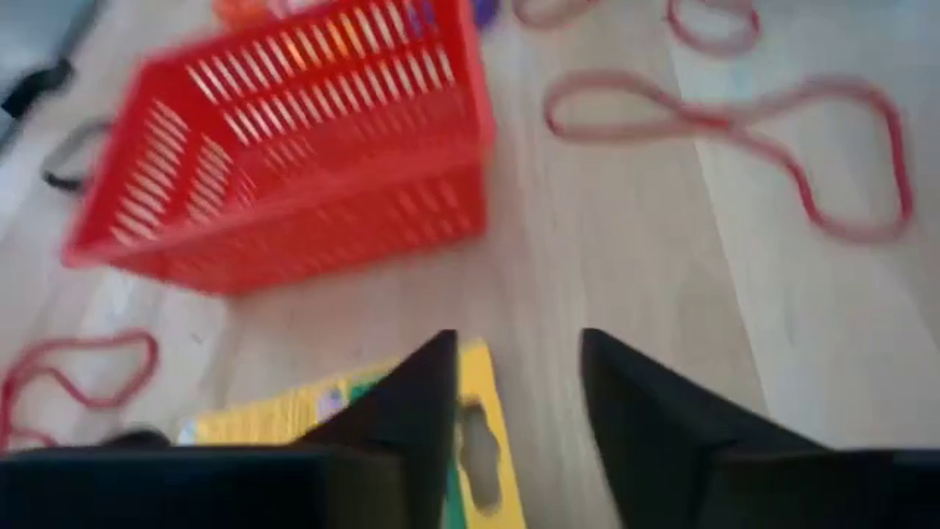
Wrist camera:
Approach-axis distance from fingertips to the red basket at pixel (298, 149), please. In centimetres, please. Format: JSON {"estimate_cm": 15}
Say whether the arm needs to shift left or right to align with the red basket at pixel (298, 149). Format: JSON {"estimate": "left"}
